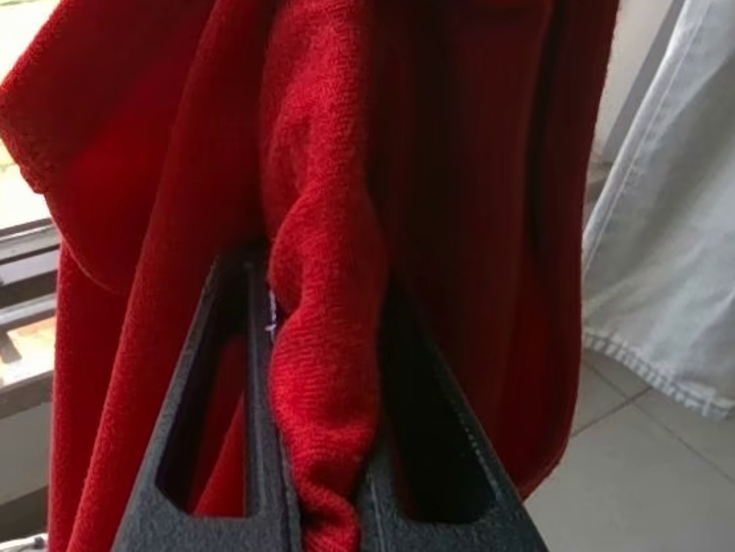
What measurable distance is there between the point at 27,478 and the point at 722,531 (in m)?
0.95

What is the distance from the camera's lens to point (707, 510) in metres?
1.30

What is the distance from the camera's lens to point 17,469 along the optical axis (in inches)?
35.28

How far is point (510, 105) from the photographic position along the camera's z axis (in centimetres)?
13.0

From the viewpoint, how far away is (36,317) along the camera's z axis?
873 mm

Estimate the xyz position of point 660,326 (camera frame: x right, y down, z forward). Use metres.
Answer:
(0.249, 0.044, 0.798)

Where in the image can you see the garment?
[302, 76]

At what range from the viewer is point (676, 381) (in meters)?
0.80

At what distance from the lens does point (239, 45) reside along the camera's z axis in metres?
0.13

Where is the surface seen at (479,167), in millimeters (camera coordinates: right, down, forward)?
(16, -16, 132)

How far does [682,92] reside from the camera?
752mm

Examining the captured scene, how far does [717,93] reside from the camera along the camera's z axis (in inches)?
29.23

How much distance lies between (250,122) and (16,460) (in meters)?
0.86
